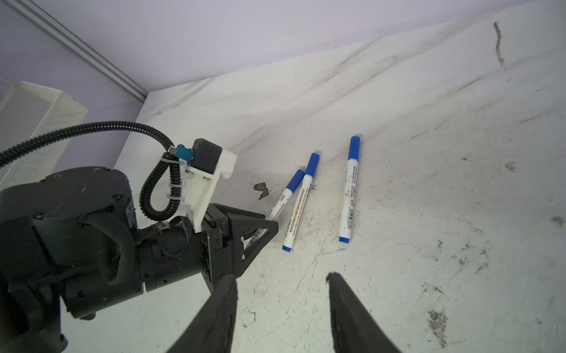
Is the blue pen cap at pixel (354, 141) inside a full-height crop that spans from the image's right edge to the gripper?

Yes

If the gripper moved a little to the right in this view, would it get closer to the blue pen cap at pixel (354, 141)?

Yes

